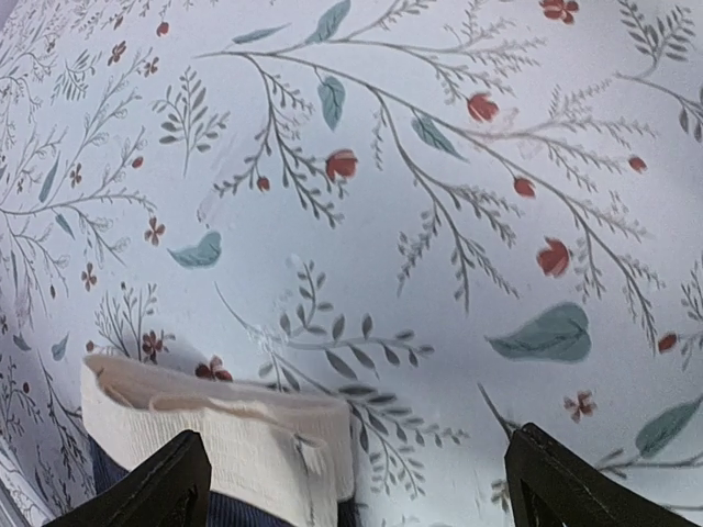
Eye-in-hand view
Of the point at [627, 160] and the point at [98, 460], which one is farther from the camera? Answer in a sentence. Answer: The point at [98, 460] is deeper.
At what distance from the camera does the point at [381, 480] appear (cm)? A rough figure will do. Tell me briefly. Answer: Close to 11 centimetres.
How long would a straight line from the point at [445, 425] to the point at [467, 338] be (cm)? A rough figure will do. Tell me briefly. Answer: About 3 centimetres, straight-line.
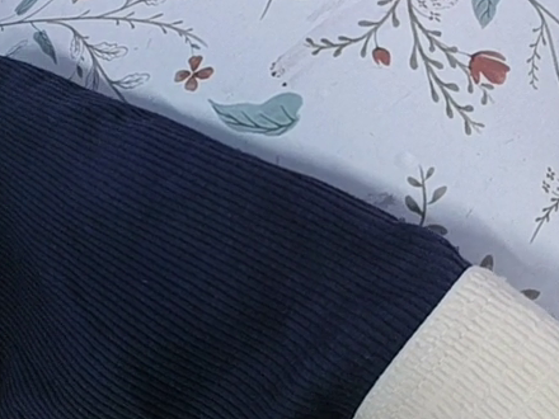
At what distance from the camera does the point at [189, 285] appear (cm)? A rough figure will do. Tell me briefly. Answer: Close to 10 centimetres.
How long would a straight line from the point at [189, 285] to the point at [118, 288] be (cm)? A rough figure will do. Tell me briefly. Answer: About 2 centimetres, straight-line.
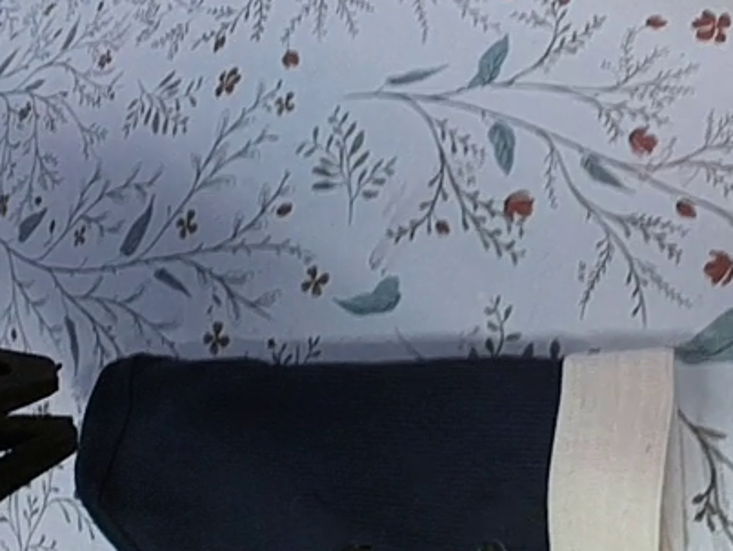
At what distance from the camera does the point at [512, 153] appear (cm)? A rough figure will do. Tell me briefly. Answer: Close to 23 centimetres.
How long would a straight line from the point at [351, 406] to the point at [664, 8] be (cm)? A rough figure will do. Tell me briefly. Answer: About 20 centimetres, straight-line.
